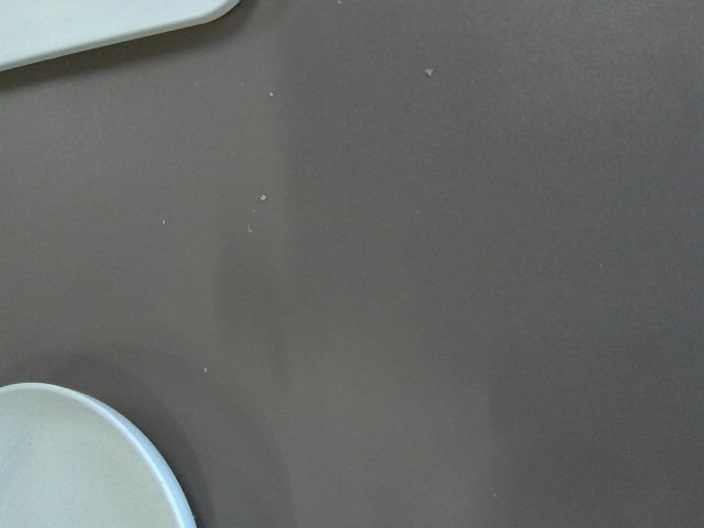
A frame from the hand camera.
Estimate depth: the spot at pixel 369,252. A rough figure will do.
About 23 cm.
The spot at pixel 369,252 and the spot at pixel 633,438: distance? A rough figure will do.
Roughly 13 cm in a straight line.
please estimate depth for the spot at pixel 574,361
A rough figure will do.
Close to 20 cm.
